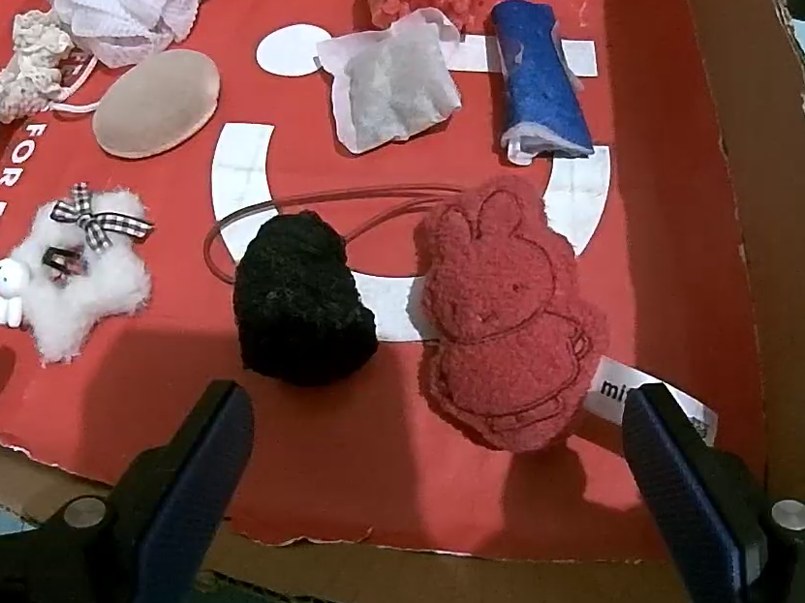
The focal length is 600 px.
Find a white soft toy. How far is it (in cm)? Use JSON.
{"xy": [102, 226], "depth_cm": 17.2}
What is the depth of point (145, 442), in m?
0.149
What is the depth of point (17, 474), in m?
0.123
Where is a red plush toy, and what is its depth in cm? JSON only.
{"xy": [511, 366], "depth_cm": 13.1}
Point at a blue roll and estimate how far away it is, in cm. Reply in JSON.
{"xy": [543, 121], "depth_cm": 18.4}
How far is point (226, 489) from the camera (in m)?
0.090
